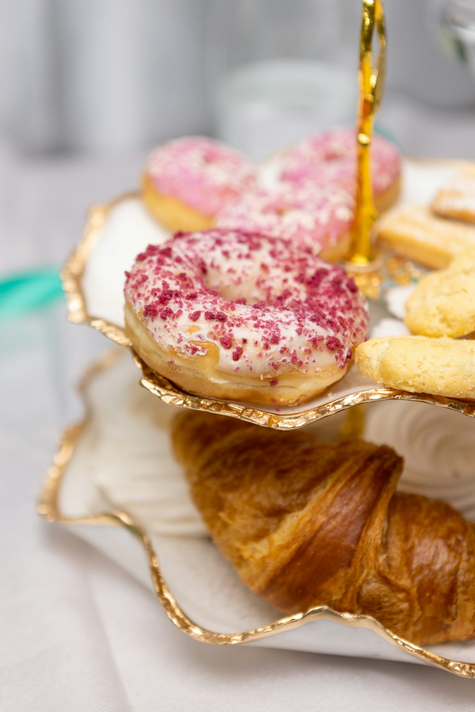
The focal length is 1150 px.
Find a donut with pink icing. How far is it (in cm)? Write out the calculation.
Pixel: (244, 317)
Edges: (125, 293), (364, 338)
Size in pixels = √((364 − 125)² + (338 − 293)²) = 243 px
Actual size ≈ 8.4 cm
Distance from the camera = focal length × actual size / size in pixels = 1150 × 8.4 / 243 = 39.8 cm
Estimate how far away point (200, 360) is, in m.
0.386
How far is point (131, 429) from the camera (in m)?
0.540
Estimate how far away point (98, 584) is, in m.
0.488
